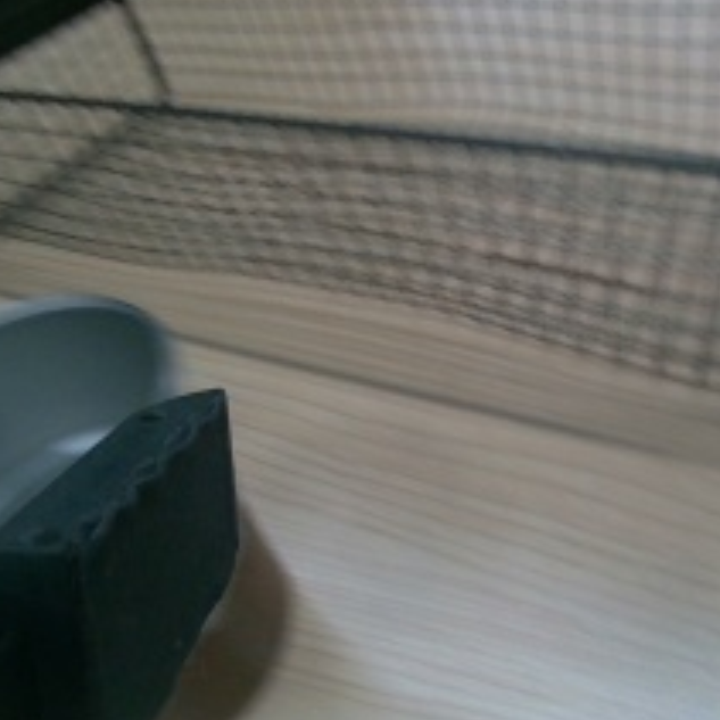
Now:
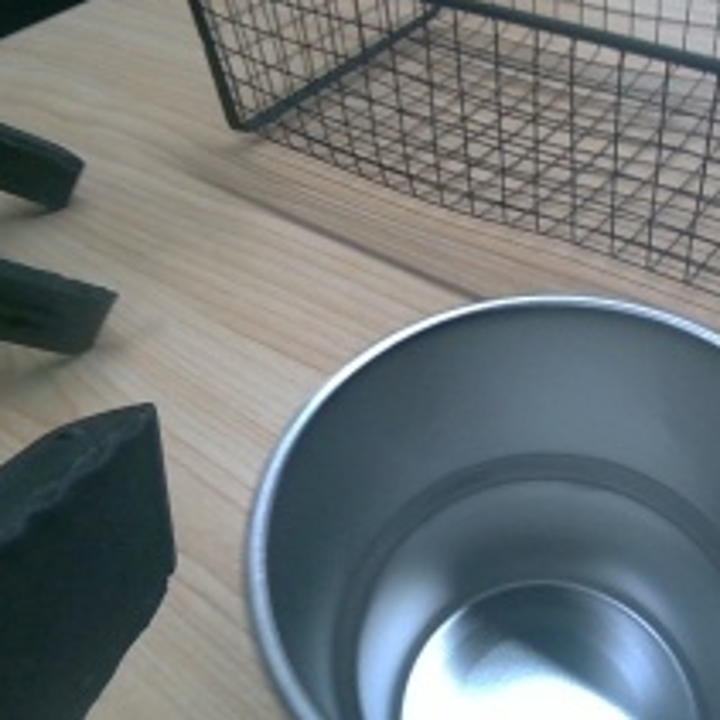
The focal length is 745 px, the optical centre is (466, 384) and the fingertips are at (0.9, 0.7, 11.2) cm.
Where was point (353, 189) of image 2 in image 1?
[88, 267]
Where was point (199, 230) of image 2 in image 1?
out of view
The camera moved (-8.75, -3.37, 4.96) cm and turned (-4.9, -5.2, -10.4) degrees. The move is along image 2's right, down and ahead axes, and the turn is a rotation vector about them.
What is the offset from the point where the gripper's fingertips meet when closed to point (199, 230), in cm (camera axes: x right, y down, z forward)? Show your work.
In image 1: out of view, so can't triangulate
Depth by eye ≈ 28.5 cm
Right of the camera = (x - centre x) × depth / focal length = (199 - 466) × 28.5 / 745 = -10.2 cm
Down from the camera = (y - centre y) × depth / focal length = (230 - 384) × 28.5 / 745 = -5.9 cm
From the fingertips = (right, down, depth) - fingertips = (-10.2, -5.9, 28.5) - (0.9, 0.7, 11.2) = (-11.1, -6.6, 17.3) cm
Between the fingers? no
